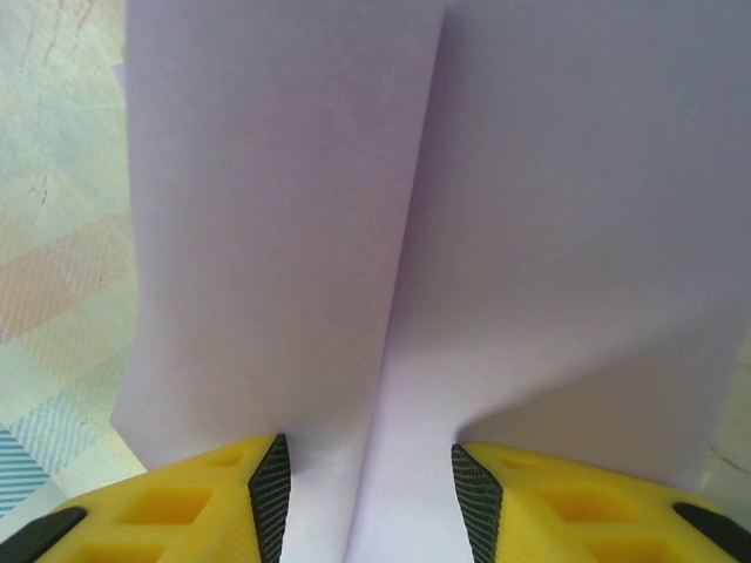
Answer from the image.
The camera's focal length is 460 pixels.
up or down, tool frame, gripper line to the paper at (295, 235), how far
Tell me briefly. You need 4.5 centimeters up.
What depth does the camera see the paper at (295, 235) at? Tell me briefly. Roughly 7.8 centimeters.
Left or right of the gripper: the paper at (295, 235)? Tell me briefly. Pretty sure it's left.
